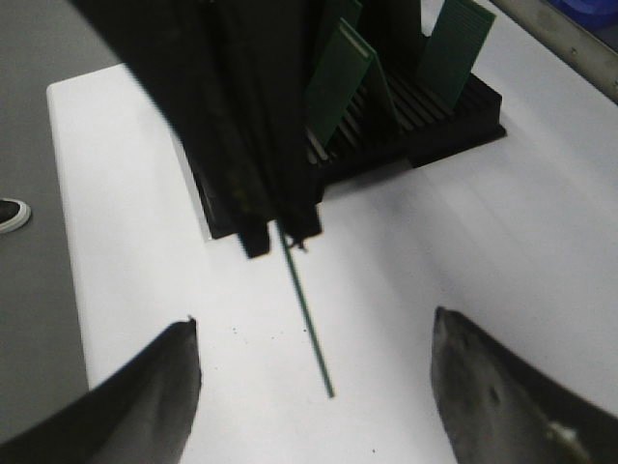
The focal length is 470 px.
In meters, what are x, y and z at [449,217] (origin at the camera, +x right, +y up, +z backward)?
(0.113, 0.002, -0.375)

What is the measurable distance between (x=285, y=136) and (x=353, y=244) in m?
0.279

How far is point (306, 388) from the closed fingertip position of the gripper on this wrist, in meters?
0.202

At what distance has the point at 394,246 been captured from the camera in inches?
14.27

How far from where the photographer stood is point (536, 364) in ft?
1.001

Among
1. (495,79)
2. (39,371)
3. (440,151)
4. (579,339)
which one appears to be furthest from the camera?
(39,371)

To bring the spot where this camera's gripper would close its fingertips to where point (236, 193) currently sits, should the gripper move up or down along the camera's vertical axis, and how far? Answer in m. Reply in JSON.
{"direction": "up", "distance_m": 0.037}

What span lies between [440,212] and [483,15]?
149 mm

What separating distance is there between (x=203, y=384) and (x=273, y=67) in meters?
0.265

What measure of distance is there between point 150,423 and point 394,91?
379 millimetres

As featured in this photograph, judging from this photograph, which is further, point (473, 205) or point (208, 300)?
point (473, 205)

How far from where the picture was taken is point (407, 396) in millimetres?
298

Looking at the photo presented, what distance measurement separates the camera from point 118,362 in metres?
0.320

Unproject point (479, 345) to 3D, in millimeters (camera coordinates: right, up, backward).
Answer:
(34, -24, -94)

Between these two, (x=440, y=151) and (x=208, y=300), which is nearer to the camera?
(x=208, y=300)

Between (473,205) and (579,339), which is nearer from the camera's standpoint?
(579,339)

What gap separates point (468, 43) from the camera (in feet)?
1.219

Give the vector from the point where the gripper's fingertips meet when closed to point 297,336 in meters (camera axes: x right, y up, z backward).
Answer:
(-0.009, -0.047, -0.208)

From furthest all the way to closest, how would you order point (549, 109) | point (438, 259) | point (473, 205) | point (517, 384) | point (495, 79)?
1. point (495, 79)
2. point (549, 109)
3. point (473, 205)
4. point (438, 259)
5. point (517, 384)

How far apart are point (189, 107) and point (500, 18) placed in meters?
0.535

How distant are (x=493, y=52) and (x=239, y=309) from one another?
1.213 feet

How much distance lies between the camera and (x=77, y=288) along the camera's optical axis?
35.5 centimetres

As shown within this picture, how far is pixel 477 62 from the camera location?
0.484 meters

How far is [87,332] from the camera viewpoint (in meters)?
0.334

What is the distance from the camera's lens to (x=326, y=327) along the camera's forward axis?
327 millimetres

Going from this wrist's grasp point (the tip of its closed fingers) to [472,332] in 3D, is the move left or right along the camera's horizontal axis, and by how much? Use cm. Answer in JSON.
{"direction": "right", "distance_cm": 3.2}

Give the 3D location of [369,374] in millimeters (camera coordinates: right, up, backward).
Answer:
(41, -99, -307)
